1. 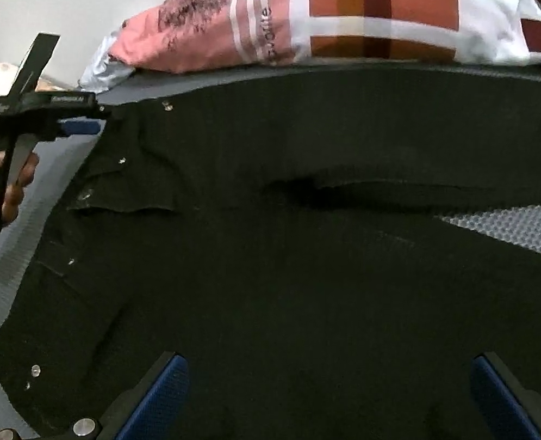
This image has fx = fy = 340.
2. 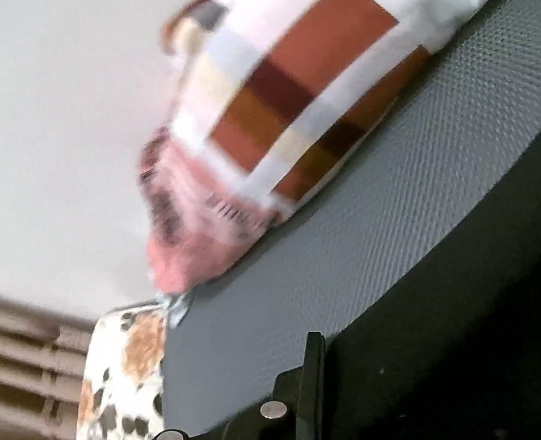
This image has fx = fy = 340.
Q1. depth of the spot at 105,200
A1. I'd estimate 62.0 cm.

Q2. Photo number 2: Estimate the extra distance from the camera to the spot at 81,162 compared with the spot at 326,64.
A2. 33.0 cm more distance.

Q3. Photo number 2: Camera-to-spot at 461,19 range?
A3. Around 17.3 cm.

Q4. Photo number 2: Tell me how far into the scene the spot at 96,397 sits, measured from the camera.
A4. Somewhere near 72.7 cm.

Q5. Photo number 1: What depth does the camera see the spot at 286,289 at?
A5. It's 19.6 cm away.

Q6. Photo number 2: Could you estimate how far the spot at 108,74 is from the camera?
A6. Maybe 41.0 cm.

